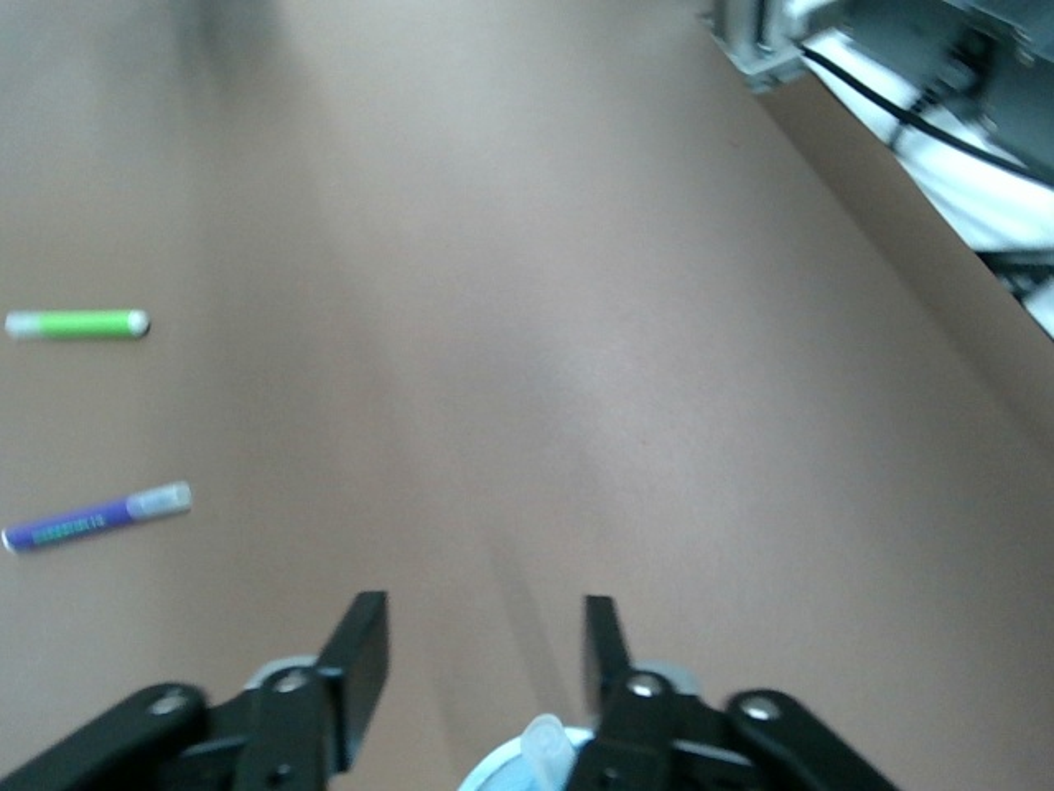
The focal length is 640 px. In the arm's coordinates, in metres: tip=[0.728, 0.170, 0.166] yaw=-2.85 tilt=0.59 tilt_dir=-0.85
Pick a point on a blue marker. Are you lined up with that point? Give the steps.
Blue marker: at (162, 501)
Where the gripper would land: (598, 651)
Offset right in the image ≈ -0.266 m
Offset up in the image ≈ 0.091 m
Image right, in the arm's axes = (cos(yaw), sin(yaw)) = (cos(-2.85), sin(-2.85)) = (-0.958, -0.287)
Image up, in the arm's axes = (-sin(yaw), cos(yaw)) = (0.287, -0.958)
Move = offset right · image right + offset up · image up = -0.266 · (-0.958, -0.287) + 0.091 · (0.287, -0.958) = (0.281, -0.011) m
Goal = tip + move = (0.728, 0.170) + (0.281, -0.011) = (1.009, 0.159) m
Distance to move = √(0.281² + (-0.011)²) = 0.281 m
Lined up (within 0.02 m)? 0.281 ≥ 0.02, so no
